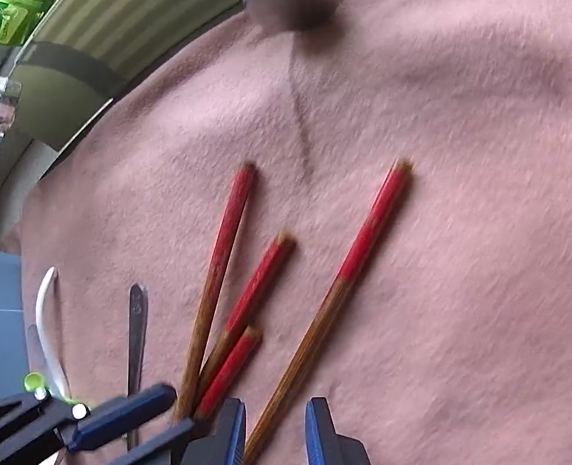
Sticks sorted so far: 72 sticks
How far into the scene is pixel (128, 78), counting from the camera?
about 0.289 m

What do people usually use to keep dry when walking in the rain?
An umbrella

does pixel (186, 20) sit closer to the lens than pixel (385, 322) does
Answer yes or no.
no

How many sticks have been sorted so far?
72 sticks

Need depth of the spot located at (335, 295) from the camera.
about 0.129 m

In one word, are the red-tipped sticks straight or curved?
Straight

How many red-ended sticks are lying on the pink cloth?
Four sticks

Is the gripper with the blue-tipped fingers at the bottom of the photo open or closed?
It is open

Pixel (240, 134) — depth?
about 0.166 m

